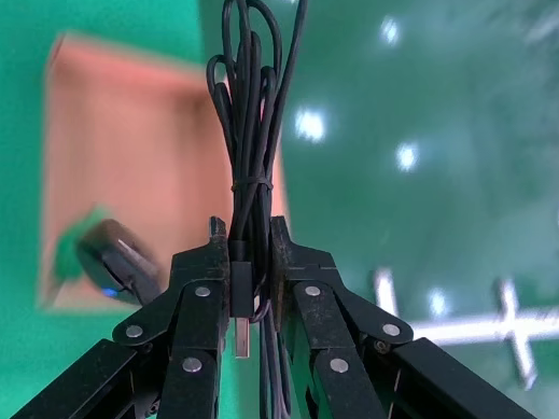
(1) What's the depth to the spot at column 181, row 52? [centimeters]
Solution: 55.6 centimeters.
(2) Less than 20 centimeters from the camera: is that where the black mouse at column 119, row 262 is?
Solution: No.
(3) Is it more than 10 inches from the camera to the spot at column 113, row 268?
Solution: Yes.
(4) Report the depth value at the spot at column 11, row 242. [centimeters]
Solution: 37.0 centimeters.
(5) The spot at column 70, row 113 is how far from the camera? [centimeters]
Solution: 43.9 centimeters.
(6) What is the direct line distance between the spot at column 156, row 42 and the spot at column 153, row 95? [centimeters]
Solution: 7.6 centimeters.
